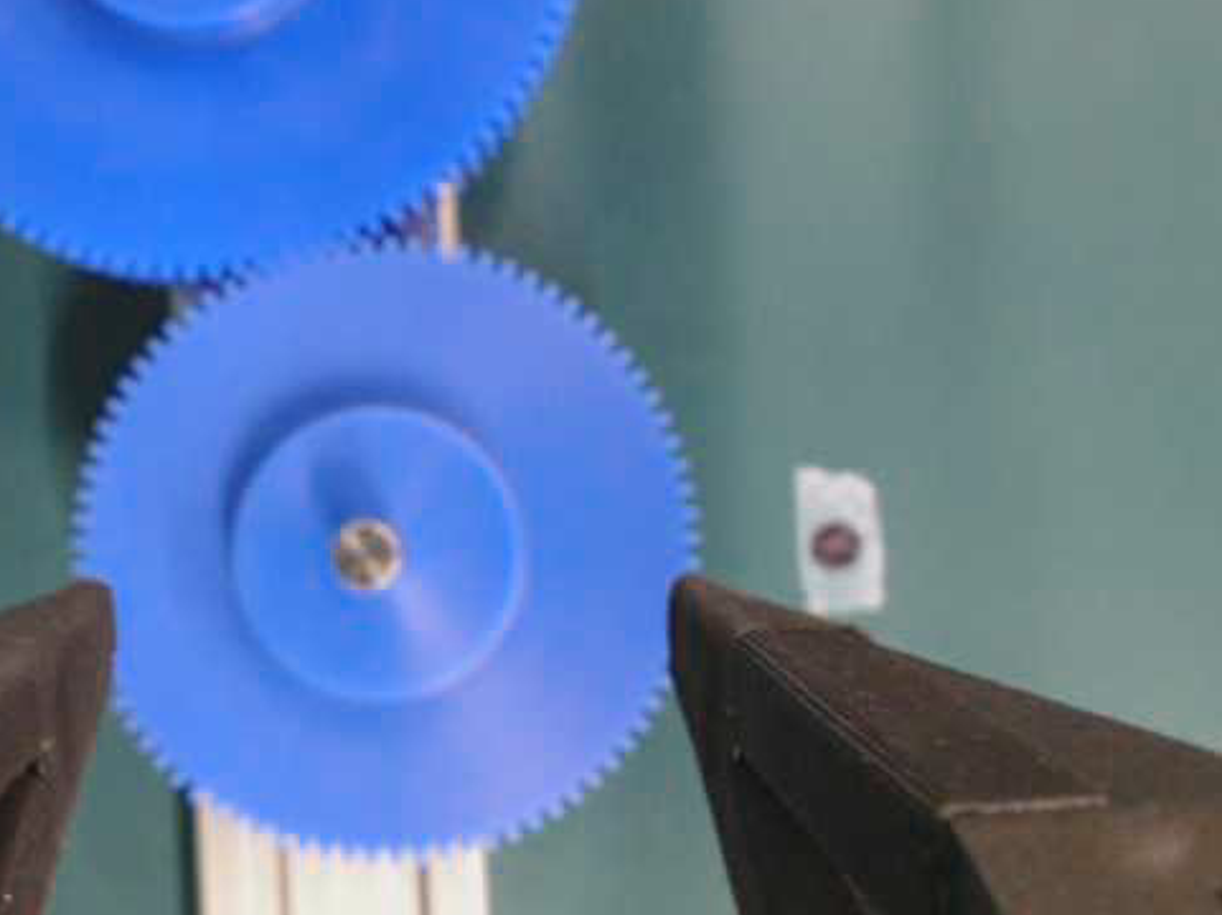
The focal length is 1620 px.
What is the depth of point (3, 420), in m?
0.376
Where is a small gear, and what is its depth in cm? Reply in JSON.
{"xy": [384, 550], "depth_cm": 29.0}
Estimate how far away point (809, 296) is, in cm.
36.5
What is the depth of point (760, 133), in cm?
36.5
